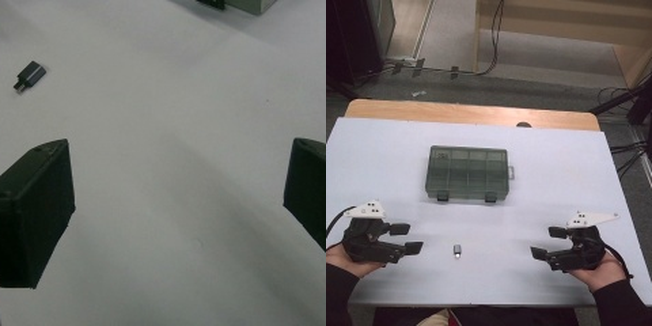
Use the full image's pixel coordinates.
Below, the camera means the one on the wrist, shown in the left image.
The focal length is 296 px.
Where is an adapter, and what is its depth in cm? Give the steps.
Location: (29, 73)
Edge pixels: (17, 89), (40, 66)
Size in pixels = sqrt((40 - 17)**2 + (89 - 66)**2) = 33 px
Real size ~ 2.5 cm
Depth = focal length * real size / size in pixels = 296 * 2.5 / 33 = 22.4 cm
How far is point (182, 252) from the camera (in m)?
0.14
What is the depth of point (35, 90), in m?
0.22
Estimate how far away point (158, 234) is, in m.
0.15
